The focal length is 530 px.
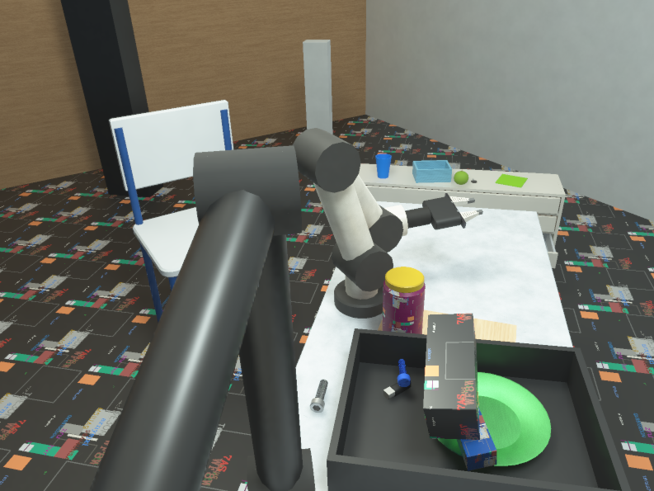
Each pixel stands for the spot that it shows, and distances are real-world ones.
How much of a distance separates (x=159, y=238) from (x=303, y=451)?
4.356 feet

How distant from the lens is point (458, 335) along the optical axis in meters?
0.849

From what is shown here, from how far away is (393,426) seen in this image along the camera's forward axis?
88.9 centimetres

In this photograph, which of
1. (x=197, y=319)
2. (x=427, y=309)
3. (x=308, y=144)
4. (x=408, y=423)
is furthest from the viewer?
(x=427, y=309)

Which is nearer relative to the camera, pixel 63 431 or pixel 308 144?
pixel 308 144

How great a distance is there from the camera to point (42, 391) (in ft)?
6.138

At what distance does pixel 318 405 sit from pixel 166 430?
0.638 metres

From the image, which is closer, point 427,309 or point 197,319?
point 197,319

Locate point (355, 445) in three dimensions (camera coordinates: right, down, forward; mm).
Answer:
(45, 321, 857)

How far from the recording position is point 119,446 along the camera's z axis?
0.298m

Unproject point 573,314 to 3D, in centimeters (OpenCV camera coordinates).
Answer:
(100.2, 28.1, 216.5)

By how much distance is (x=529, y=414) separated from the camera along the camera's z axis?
0.887 m

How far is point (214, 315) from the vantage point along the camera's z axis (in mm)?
352

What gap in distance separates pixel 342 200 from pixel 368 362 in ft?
1.030

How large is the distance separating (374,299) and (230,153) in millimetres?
760

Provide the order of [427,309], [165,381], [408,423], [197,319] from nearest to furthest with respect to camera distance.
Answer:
[165,381] < [197,319] < [408,423] < [427,309]

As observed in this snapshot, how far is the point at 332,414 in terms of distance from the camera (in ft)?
3.014

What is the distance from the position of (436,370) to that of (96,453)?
4.204ft

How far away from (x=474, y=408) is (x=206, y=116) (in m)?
1.534

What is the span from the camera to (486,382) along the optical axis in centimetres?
95.2

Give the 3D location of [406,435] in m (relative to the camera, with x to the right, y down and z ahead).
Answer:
(0.129, 0.310, 0.871)

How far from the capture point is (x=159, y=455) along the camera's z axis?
29.3 cm

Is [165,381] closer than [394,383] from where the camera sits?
Yes
